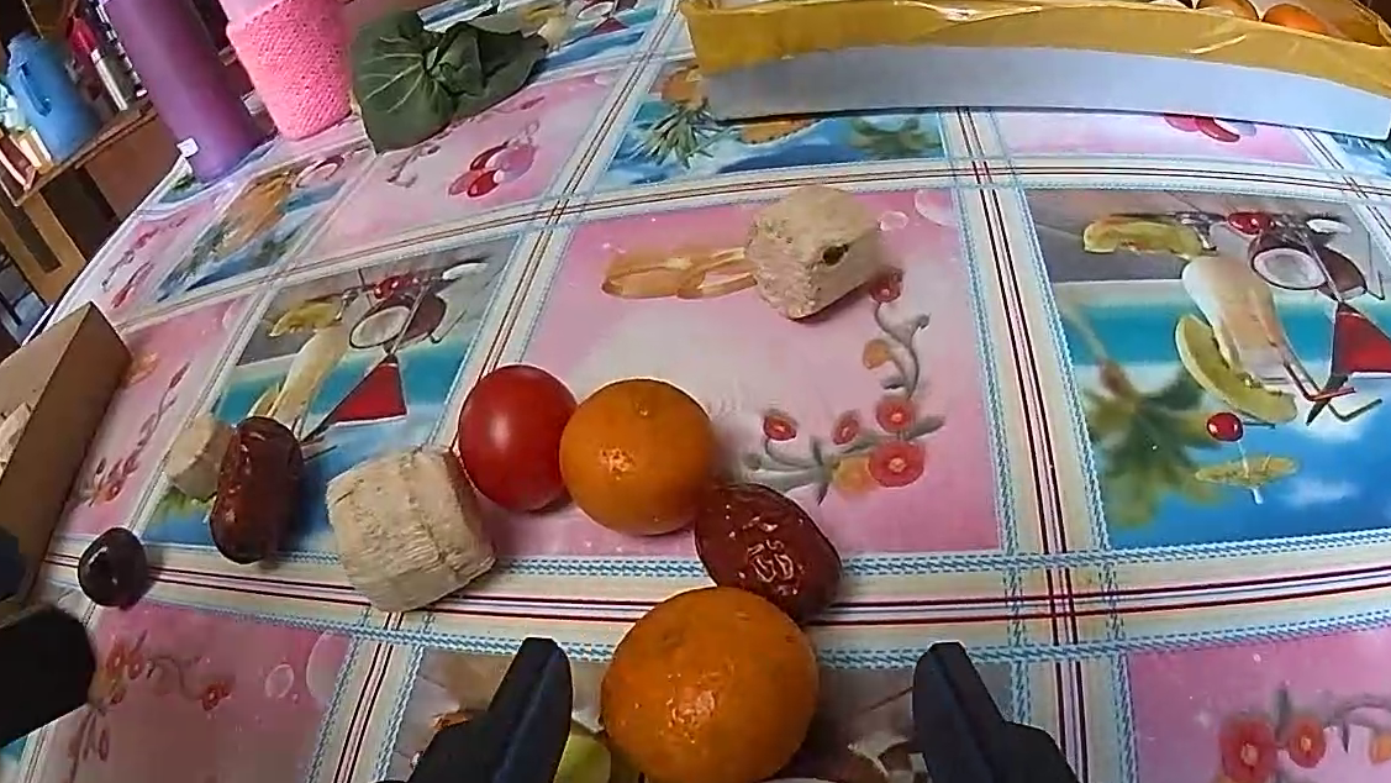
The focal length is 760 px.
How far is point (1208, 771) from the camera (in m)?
0.106
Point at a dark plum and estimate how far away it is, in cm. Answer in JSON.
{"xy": [114, 568], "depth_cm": 17.8}
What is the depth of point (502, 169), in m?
0.294
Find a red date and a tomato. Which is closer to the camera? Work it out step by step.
Red date: at (764, 550), depth ~ 13.7 cm
Tomato: at (517, 436), depth ~ 16.0 cm
Compare the depths: 13.7 < 16.0
Closer to the camera: red date
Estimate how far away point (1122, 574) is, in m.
0.134
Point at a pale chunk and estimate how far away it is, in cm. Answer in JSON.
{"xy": [409, 532], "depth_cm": 14.5}
